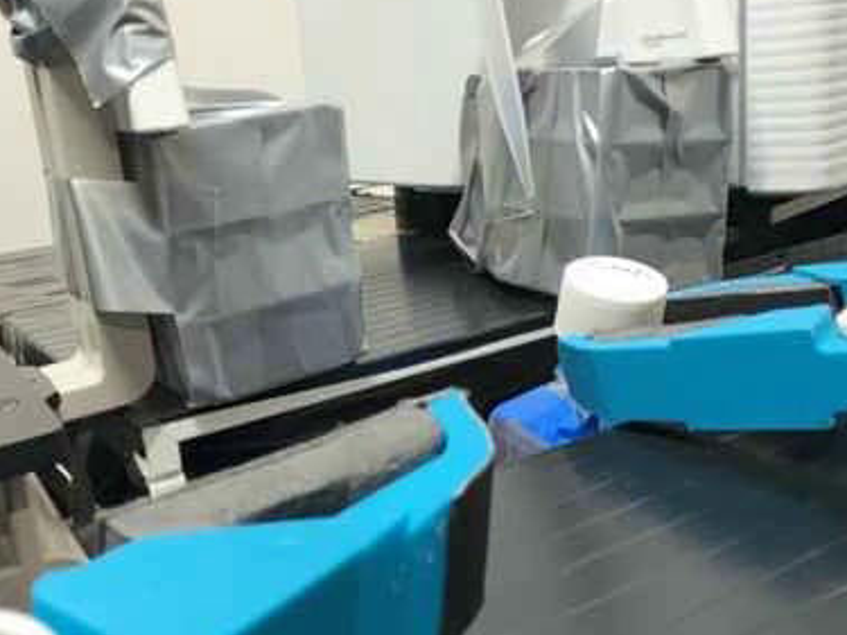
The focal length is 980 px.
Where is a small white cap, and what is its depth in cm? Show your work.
Location: (608, 292)
Edge pixels: (561, 294), (667, 294)
Span in the image = 667 - 561 = 106 px
True span ≈ 3.6 cm
Depth = focal length * true span / span in the image = 980 * 3.6 / 106 = 33.3 cm
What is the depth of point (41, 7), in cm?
34.4
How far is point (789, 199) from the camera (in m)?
0.562
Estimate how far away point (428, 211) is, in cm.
72.3
